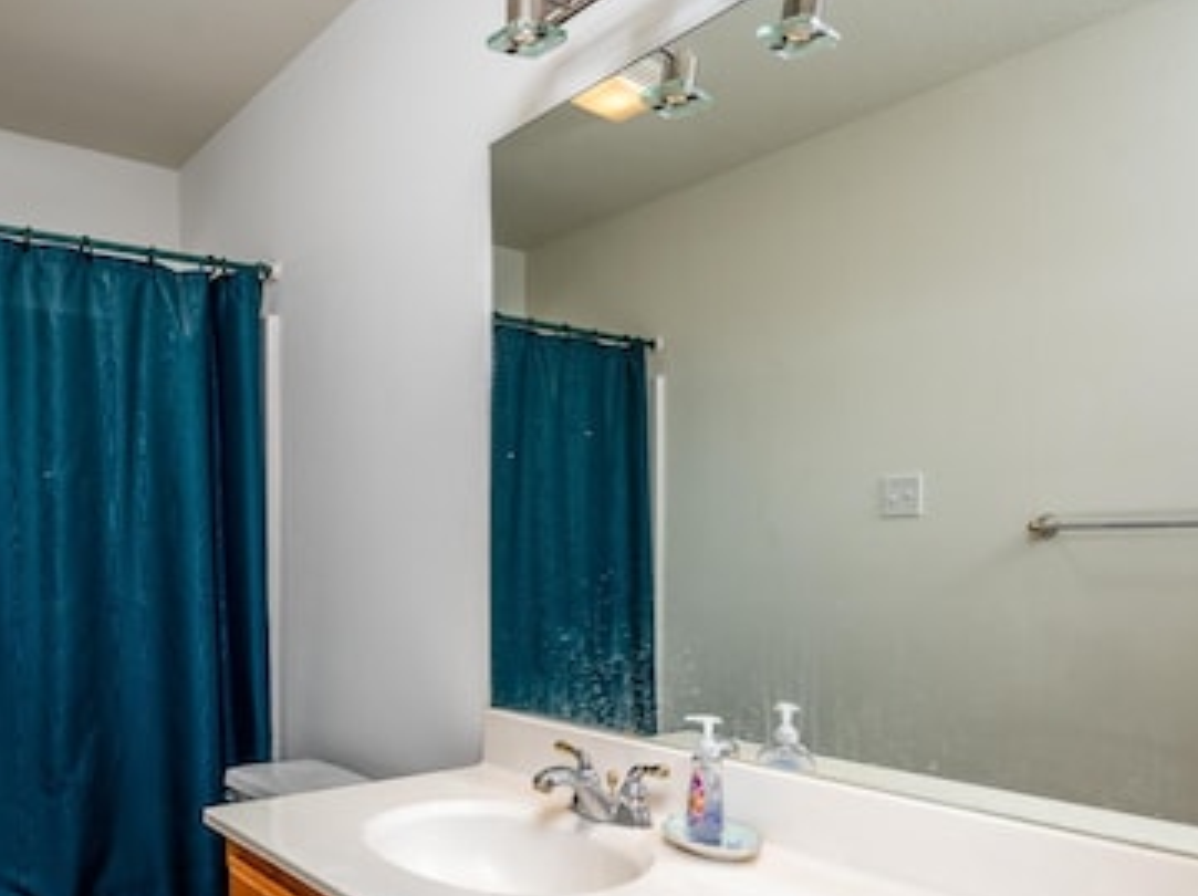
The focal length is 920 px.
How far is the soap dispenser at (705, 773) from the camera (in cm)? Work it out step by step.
Endpoints: (705, 714), (705, 846)
Physical span ≈ 17.4 cm
Span in the image = 846 − 714 = 132 px
Distance from the camera = focal length × physical span / span in the image = 920 × 17.4 / 132 = 121.3 cm
